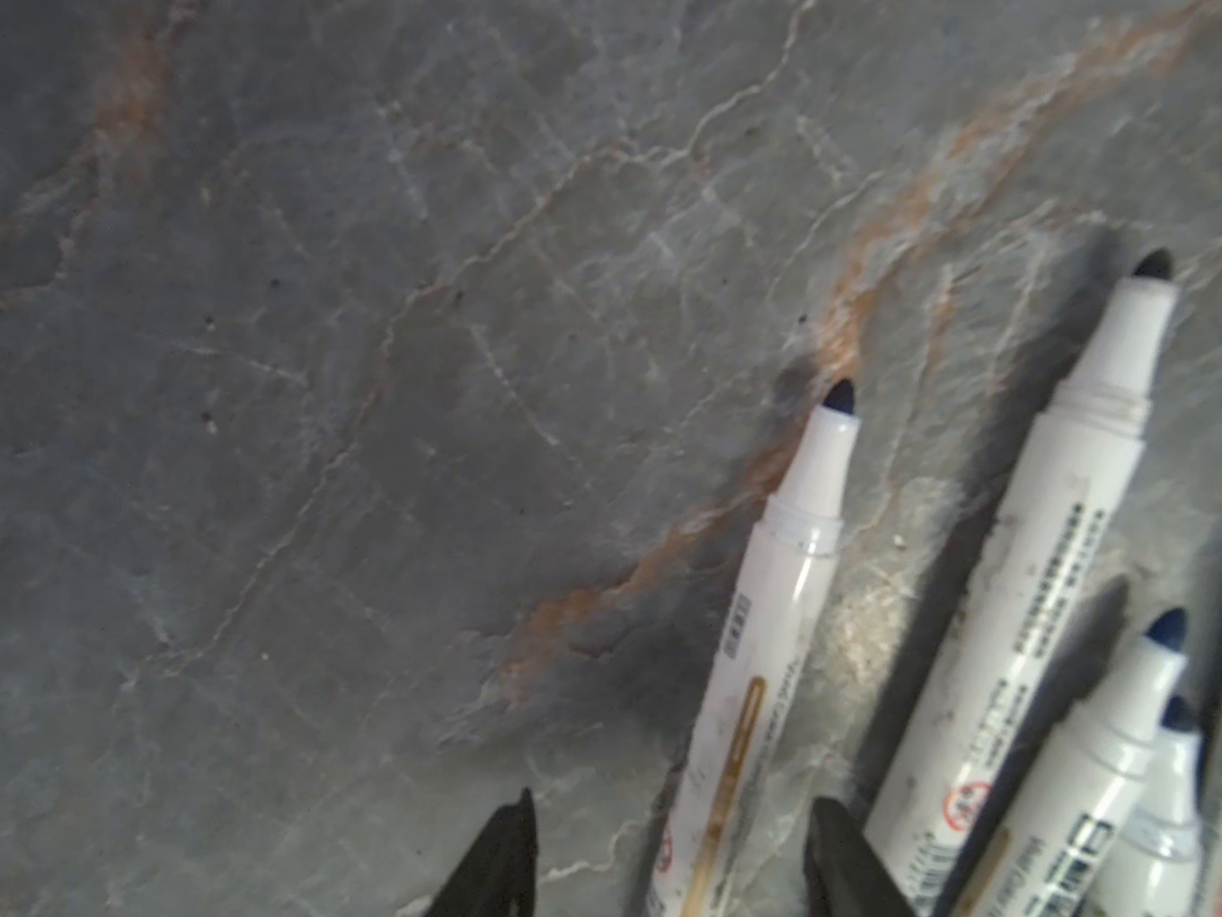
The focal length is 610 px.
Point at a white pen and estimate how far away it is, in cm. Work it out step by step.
Position in the image: (791, 552)
Endpoints: (703, 702), (782, 726)
Size in pixels = sqrt((782 - 703)^2 + (726 - 702)^2) = 83 px
Real size: about 1.3 cm
Depth = focal length * real size / size in pixels = 610 * 1.3 / 83 = 9.6 cm
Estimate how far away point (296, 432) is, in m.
0.102
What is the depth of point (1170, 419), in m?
0.094
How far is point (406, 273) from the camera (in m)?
0.095
